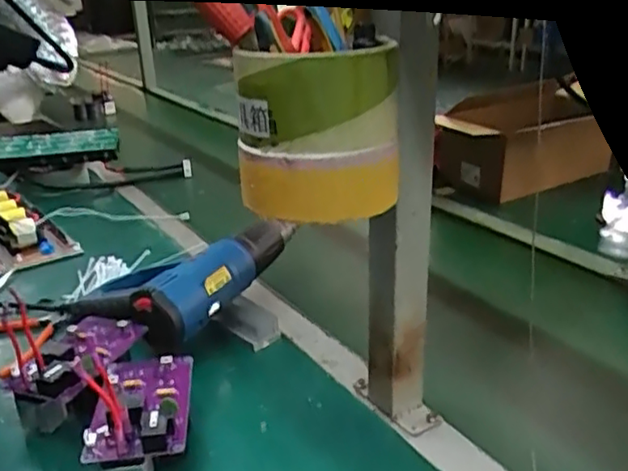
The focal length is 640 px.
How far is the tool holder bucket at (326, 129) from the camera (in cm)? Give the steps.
Edges: (315, 53), (315, 223)
Actual size ≈ 13.0 cm
Size in pixels = 223 − 53 = 170 px
Depth = focal length × actual size / size in pixels = 640 × 13.0 / 170 = 48.9 cm
